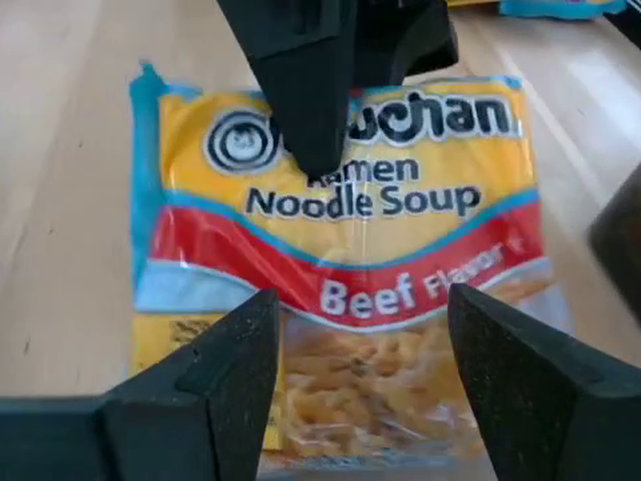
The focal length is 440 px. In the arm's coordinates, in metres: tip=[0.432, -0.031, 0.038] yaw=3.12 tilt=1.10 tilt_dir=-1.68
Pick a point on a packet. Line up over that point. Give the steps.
Packet: pixel (362, 239)
Where the gripper would land: (358, 320)
Offset right in the picture ≈ 0.001 m
Offset up in the picture ≈ 0.019 m
Picture right, in the arm's axes = (cos(yaw), sin(yaw)) = (cos(3.12), sin(3.12)) = (-1.000, 0.022)
Picture up, in the arm's axes = (-sin(yaw), cos(yaw)) = (-0.022, -1.000)
Move = offset right * picture right + offset up * picture up = 0.001 * (-1.000, 0.022) + 0.019 * (-0.022, -1.000) = (-0.001, -0.019) m
New position = tip + move = (0.432, -0.031) + (-0.001, -0.019) = (0.431, -0.050) m
Length of the move = sqrt((-0.001)^2 + (-0.019)^2) = 0.019 m
Lined up before moving (within 0.02 m)? 0.019 < 0.02, so yes
